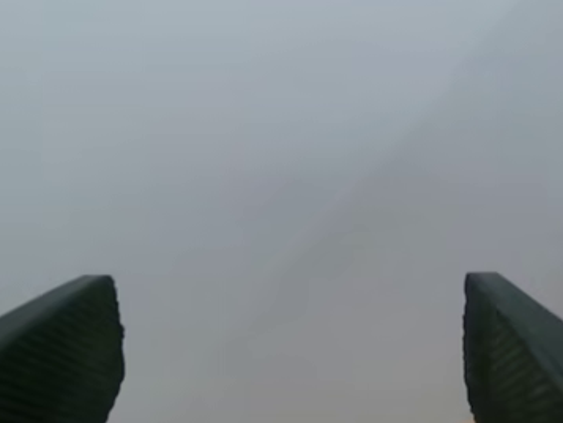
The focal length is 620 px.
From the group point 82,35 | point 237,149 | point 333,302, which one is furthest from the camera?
point 333,302

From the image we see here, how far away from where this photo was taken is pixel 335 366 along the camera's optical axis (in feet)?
1.922

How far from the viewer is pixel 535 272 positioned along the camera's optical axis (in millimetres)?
633

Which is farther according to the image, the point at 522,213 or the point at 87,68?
the point at 522,213

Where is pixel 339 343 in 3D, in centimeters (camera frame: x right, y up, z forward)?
(5.5, -12.1, 58.1)

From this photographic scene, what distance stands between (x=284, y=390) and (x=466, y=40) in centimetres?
36.0

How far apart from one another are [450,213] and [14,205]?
37.1 centimetres

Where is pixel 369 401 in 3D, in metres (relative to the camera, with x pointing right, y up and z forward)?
(0.087, -0.183, 0.609)

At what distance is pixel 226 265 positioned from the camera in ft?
1.727

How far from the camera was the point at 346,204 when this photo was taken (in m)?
0.545

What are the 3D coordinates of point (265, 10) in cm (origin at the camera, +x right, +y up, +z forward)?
(-1.3, 16.0, 47.9)

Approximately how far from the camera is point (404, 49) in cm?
52.3

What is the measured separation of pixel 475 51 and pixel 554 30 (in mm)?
96

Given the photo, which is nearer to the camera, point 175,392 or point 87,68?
point 87,68

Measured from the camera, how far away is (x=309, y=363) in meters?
0.576

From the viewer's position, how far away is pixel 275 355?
22.20 inches

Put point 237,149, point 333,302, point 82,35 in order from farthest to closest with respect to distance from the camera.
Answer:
point 333,302, point 237,149, point 82,35

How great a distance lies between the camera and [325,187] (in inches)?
21.06

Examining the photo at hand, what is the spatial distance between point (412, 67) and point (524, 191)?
0.608 ft

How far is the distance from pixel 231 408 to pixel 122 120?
0.268 m

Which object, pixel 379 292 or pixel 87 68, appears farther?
pixel 379 292

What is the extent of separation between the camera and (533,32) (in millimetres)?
559

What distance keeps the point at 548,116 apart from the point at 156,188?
38.4 centimetres
